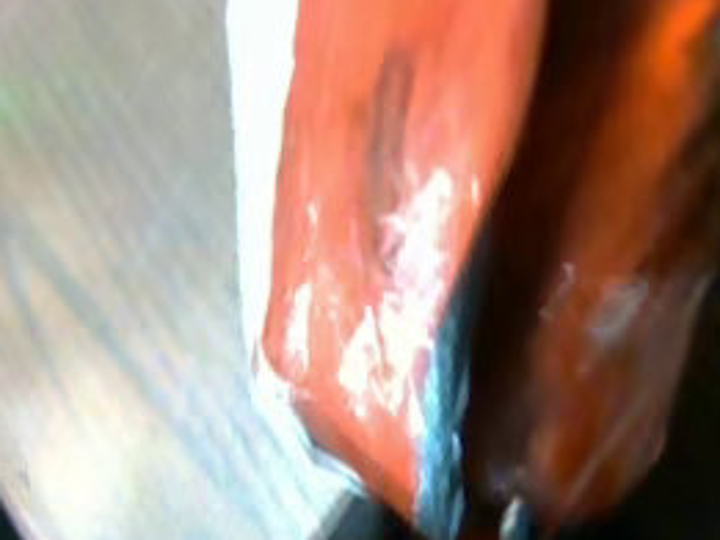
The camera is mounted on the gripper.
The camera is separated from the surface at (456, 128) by 59 mm.
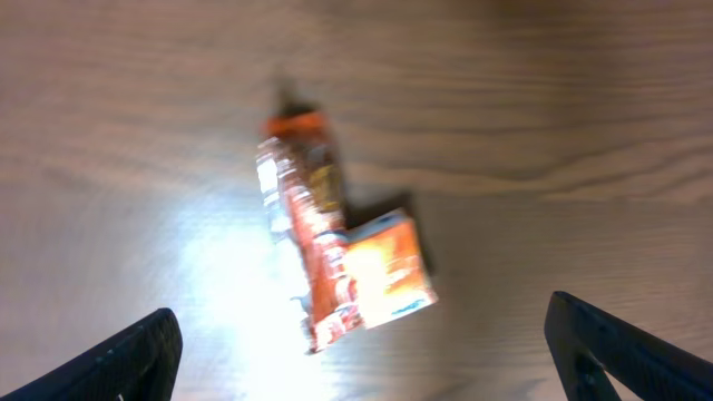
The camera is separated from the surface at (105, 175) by 236 mm.
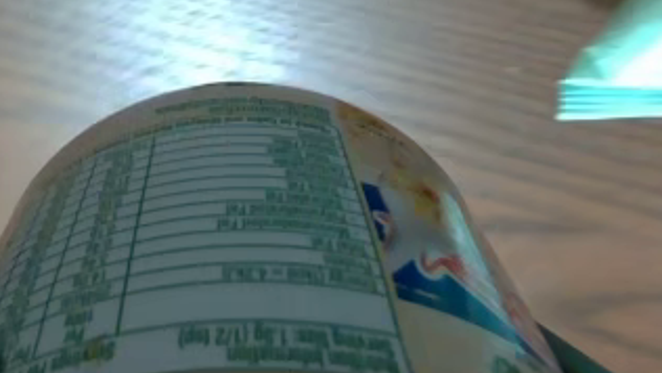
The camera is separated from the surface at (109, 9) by 194 mm.
